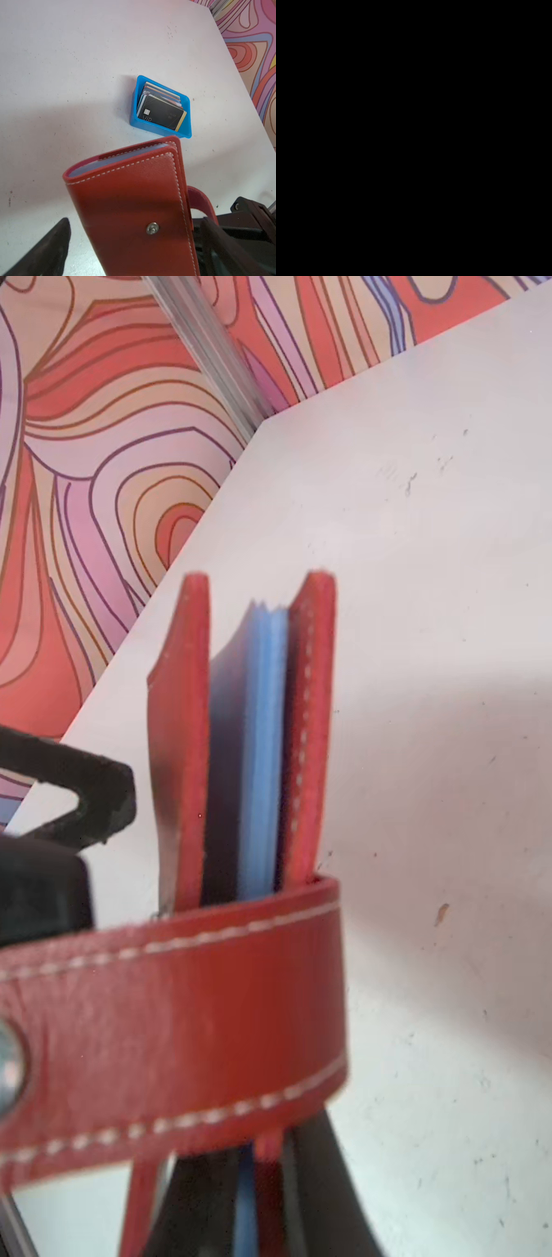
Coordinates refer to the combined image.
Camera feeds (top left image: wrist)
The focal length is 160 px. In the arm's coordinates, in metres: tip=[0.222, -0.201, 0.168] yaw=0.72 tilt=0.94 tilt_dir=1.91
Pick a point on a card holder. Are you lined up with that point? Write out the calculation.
Card holder: pixel (135, 194)
Spot straight below the gripper: (134, 229)
Offset right in the picture ≈ -0.009 m
Offset up in the picture ≈ 0.017 m
Picture right, in the arm's axes = (cos(yaw), sin(yaw)) = (cos(0.72), sin(0.72)) = (0.752, 0.659)
Picture up, in the arm's axes = (-sin(yaw), cos(yaw)) = (-0.659, 0.752)
Move = offset right × picture right + offset up × picture up = -0.009 × (0.752, 0.659) + 0.017 × (-0.659, 0.752) = (-0.018, 0.007) m
Target = tip + move = (0.222, -0.201) + (-0.018, 0.007) = (0.204, -0.194) m
Length of the move = √((-0.018)² + 0.007²) = 0.019 m
Lined up (within 0.02 m)? 0.019 < 0.02, so yes
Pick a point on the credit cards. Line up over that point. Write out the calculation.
Credit cards: pixel (160, 113)
Spot straight below the gripper: (134, 229)
Offset right in the picture ≈ 0.115 m
Offset up in the picture ≈ 0.164 m
Picture right, in the arm's axes = (cos(yaw), sin(yaw)) = (cos(0.72), sin(0.72)) = (0.752, 0.659)
Picture up, in the arm's axes = (-sin(yaw), cos(yaw)) = (-0.659, 0.752)
Move = offset right × picture right + offset up × picture up = 0.115 × (0.752, 0.659) + 0.164 × (-0.659, 0.752) = (-0.022, 0.199) m
Target = tip + move = (0.222, -0.201) + (-0.022, 0.199) = (0.200, -0.002) m
Length of the move = √((-0.022)² + 0.199²) = 0.200 m
Lined up to begin with (within 0.02 m)? 0.200 ≥ 0.02, so no
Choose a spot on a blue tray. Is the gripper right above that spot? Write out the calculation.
Blue tray: pixel (134, 117)
Spot straight below the gripper: (134, 229)
Offset right in the picture ≈ 0.060 m
Offset up in the picture ≈ 0.144 m
Picture right, in the arm's axes = (cos(yaw), sin(yaw)) = (cos(0.72), sin(0.72)) = (0.752, 0.659)
Picture up, in the arm's axes = (-sin(yaw), cos(yaw)) = (-0.659, 0.752)
Move = offset right × picture right + offset up × picture up = 0.060 × (0.752, 0.659) + 0.144 × (-0.659, 0.752) = (-0.050, 0.148) m
Target = tip + move = (0.222, -0.201) + (-0.050, 0.148) = (0.172, -0.053) m
Length of the move = √((-0.050)² + 0.148²) = 0.156 m
Lined up (within 0.02 m)? 0.156 ≥ 0.02, so no
